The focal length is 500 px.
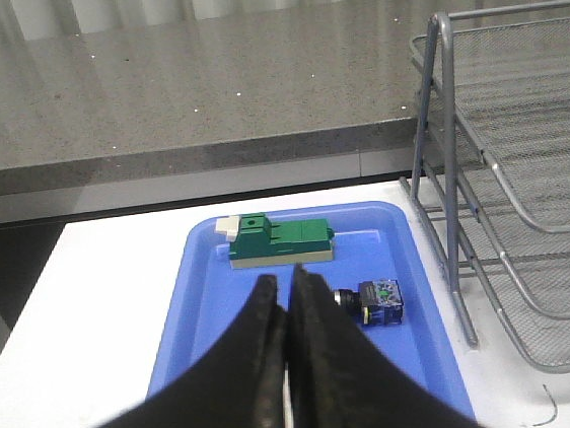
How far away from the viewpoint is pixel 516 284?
1.201ft

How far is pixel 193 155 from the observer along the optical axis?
0.654 meters

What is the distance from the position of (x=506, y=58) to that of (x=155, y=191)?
0.478 metres

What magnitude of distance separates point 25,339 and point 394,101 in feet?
1.730

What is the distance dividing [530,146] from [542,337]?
0.172 meters

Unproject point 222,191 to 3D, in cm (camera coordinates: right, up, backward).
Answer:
(-8.7, 3.2, -69.7)

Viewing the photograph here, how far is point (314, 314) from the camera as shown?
9.7cm

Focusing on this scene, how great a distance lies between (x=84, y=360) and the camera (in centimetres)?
50.3

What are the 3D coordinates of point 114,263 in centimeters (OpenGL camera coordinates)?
(-21.0, -6.0, -61.9)

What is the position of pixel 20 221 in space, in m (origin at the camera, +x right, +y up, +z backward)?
(-0.371, -0.010, -0.710)

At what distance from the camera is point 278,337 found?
4.06 inches

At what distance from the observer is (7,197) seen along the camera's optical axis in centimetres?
68.2

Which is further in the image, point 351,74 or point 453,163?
point 351,74

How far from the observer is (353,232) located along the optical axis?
603mm

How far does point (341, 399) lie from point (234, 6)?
3.887ft

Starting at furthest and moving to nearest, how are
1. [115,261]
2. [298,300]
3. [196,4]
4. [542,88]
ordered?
[196,4] > [115,261] > [542,88] > [298,300]

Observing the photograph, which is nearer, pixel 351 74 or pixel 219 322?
pixel 219 322

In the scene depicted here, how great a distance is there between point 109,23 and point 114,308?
829 millimetres

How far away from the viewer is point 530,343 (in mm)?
451

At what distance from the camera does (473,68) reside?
22.48 inches

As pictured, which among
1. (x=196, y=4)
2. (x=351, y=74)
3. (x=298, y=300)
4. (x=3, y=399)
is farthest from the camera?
(x=196, y=4)

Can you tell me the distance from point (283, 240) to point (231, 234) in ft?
0.191
